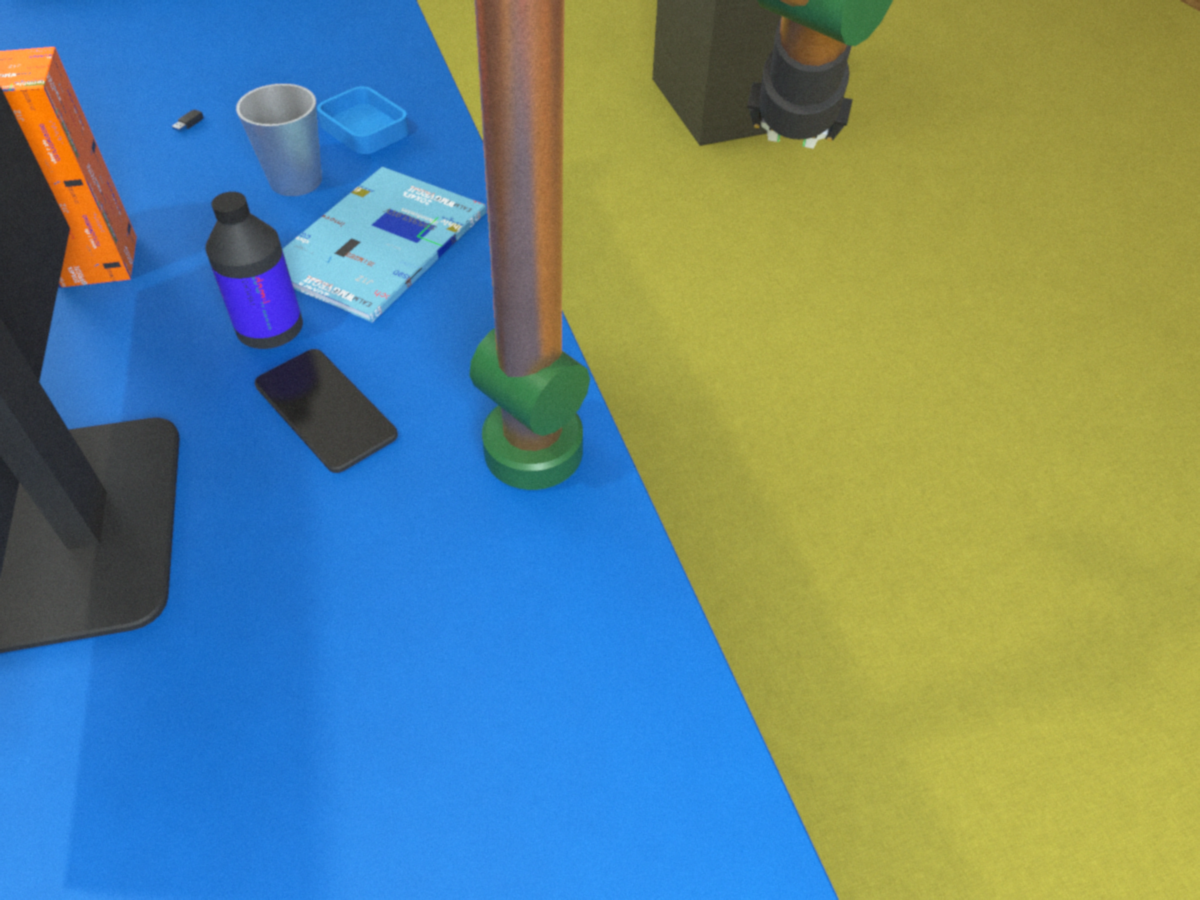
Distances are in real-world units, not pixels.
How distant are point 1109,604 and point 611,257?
1.352 meters

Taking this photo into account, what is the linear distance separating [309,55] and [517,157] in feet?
2.796

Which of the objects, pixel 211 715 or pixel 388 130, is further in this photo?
pixel 388 130

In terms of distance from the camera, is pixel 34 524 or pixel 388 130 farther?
pixel 388 130

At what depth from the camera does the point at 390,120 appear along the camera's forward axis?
1.217m

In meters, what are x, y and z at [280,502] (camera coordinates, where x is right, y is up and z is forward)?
(-0.276, -0.045, 0.842)

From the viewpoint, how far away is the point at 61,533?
77.9 cm

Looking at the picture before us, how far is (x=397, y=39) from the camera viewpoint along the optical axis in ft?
4.433

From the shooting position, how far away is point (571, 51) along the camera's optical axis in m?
3.082

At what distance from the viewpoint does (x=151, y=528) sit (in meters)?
0.810

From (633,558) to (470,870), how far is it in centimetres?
27.4

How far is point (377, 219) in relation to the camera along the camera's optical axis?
1078mm

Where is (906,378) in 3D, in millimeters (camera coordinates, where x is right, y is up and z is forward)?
(689, 161, 2190)

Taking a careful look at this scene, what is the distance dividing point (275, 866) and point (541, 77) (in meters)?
0.537

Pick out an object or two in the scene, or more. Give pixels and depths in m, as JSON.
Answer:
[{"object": "cup", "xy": [287, 141], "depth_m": 1.056}, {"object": "phone", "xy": [326, 410], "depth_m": 0.899}]

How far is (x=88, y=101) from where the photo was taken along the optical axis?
123.7 centimetres

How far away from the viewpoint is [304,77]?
1.283 metres

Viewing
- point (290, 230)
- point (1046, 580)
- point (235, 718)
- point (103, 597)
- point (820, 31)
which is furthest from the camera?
point (1046, 580)
